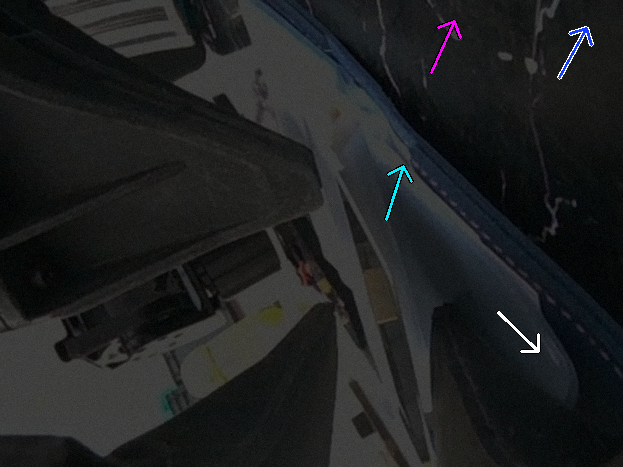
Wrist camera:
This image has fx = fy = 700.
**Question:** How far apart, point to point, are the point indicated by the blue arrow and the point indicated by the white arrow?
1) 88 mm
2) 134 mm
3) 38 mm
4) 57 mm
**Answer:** 4

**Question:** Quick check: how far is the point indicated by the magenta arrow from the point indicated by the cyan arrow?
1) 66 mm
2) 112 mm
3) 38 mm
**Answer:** 3

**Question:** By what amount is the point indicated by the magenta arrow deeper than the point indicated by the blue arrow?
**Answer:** 26 mm

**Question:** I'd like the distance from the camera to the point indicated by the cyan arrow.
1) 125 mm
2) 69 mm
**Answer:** 1

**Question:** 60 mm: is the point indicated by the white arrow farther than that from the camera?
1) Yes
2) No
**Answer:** 1

